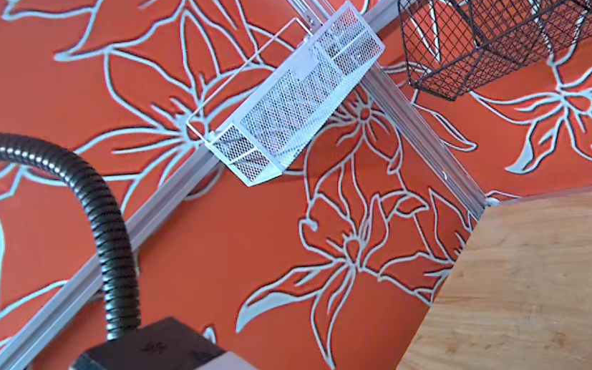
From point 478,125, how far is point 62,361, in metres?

The distance is about 0.662 metres.

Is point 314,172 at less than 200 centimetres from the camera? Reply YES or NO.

YES

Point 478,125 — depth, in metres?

I'd estimate 0.782 metres.

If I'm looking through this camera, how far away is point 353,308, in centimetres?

Around 80.6 centimetres.

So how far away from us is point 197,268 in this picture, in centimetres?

About 73.2 centimetres from the camera.

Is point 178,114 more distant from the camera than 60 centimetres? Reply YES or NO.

YES

